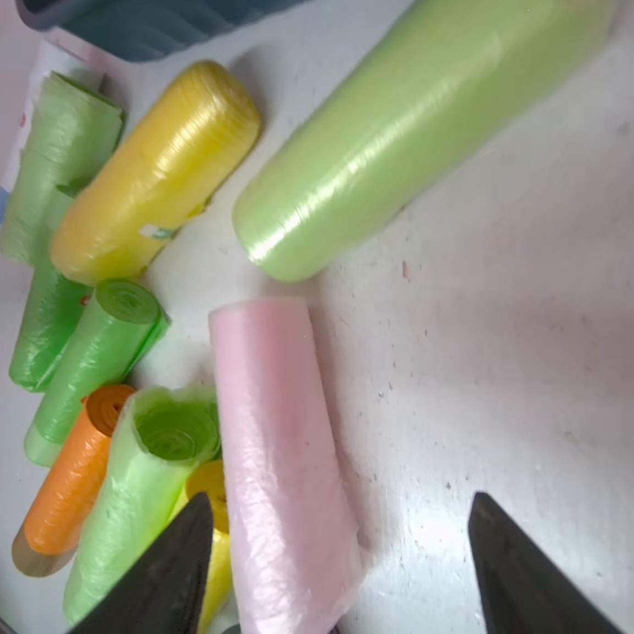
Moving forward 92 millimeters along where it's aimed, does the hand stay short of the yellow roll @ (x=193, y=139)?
Yep.

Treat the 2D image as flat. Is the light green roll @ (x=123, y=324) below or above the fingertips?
The light green roll @ (x=123, y=324) appears above the fingertips in the 2D image.

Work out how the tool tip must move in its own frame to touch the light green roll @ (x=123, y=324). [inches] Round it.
5 inches left, 1 inch down and 6 inches forward.

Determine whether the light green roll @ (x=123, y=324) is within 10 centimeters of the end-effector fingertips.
Nope.

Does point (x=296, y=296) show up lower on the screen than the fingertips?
Nope.

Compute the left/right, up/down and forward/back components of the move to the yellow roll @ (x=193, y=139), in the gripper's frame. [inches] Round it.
In the end effector's own frame, reaching the yellow roll @ (x=193, y=139) takes a move of 3 inches left, 3 inches up and 6 inches forward.

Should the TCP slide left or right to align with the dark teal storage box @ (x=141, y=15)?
Left.

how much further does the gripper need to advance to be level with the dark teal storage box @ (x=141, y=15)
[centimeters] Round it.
~19 centimeters.

